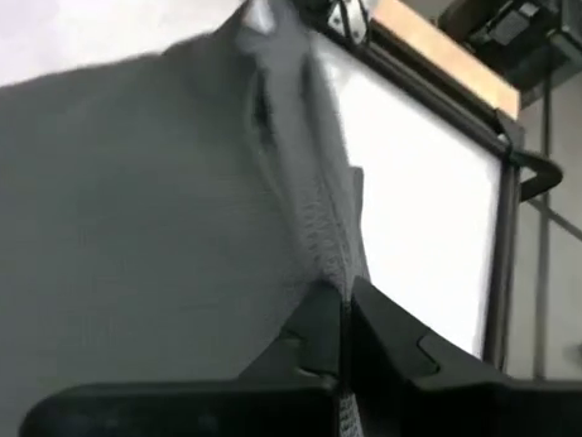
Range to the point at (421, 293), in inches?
17.6 in.

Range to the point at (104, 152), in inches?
12.5 in.

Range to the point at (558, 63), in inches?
73.3 in.

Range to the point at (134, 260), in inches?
11.6 in.

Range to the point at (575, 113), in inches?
104.1 in.

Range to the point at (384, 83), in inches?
21.8 in.

